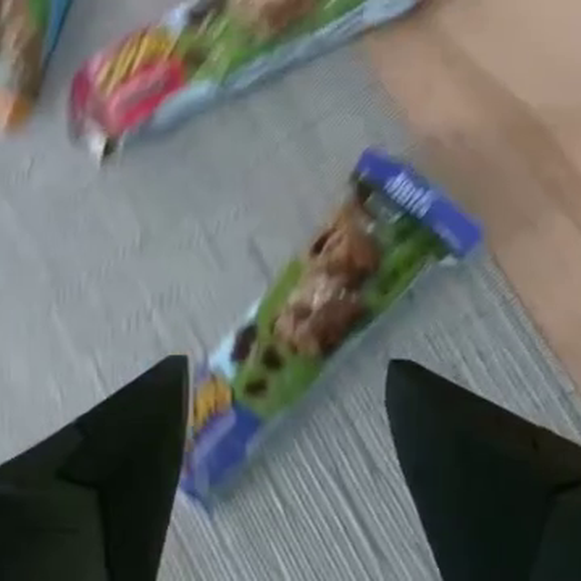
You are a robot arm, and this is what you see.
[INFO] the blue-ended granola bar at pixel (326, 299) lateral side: right
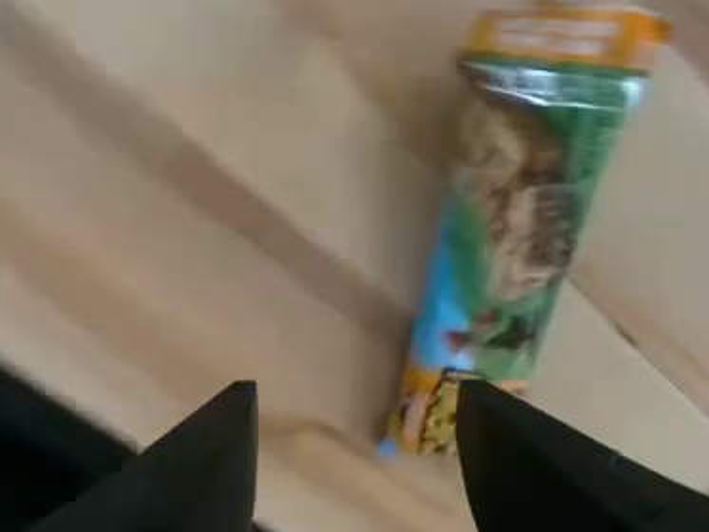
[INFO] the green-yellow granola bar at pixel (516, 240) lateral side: right
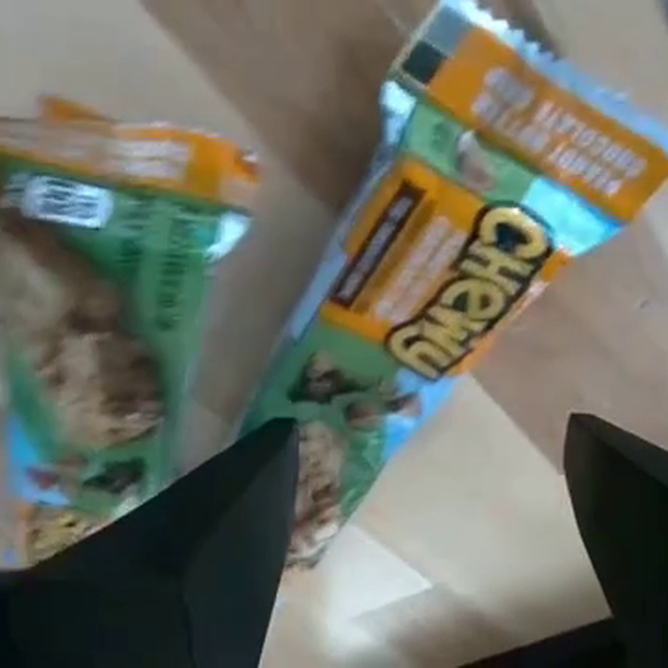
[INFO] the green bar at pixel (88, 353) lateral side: left
